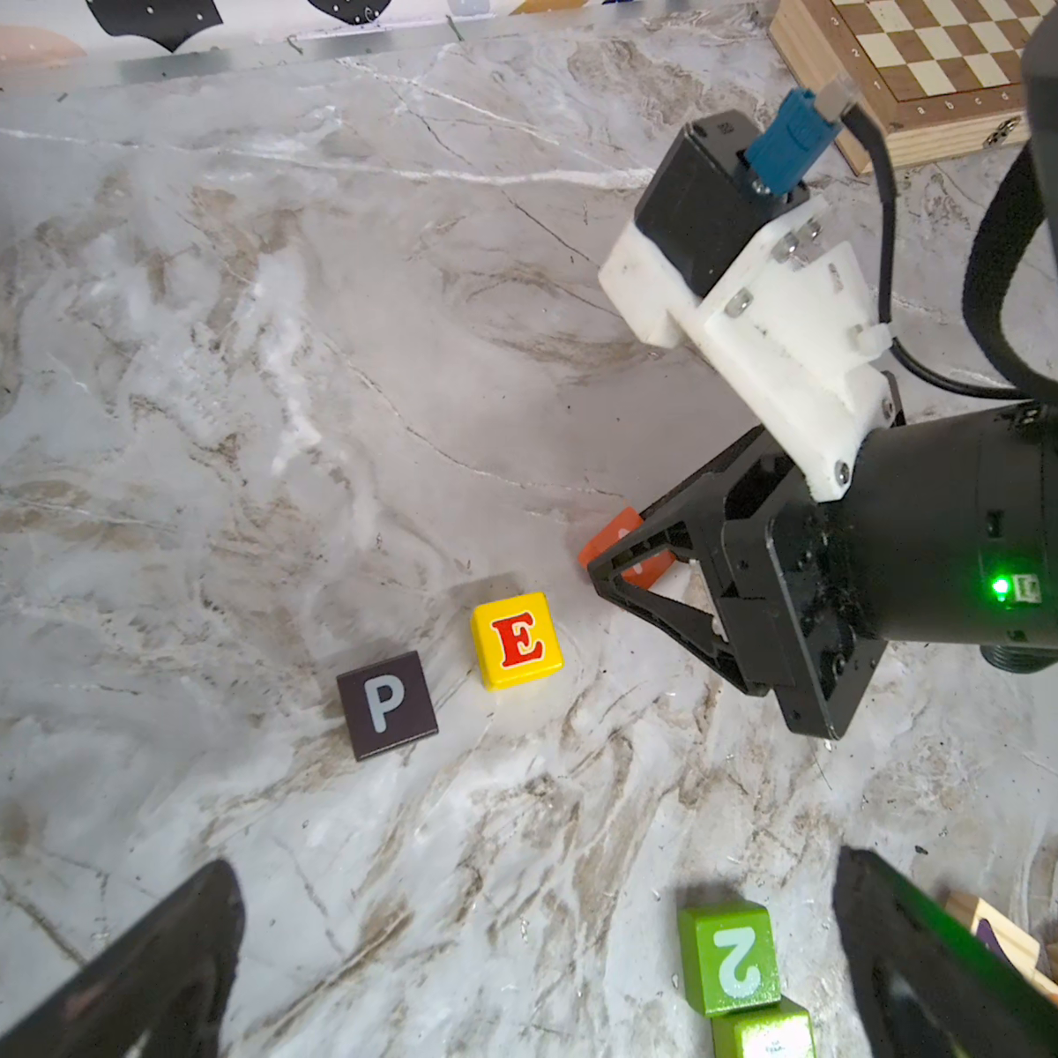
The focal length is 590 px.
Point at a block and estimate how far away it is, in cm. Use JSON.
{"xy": [727, 949], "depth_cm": 21.0}
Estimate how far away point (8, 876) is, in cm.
18.7
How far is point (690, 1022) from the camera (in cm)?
21.5
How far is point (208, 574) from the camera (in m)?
0.23
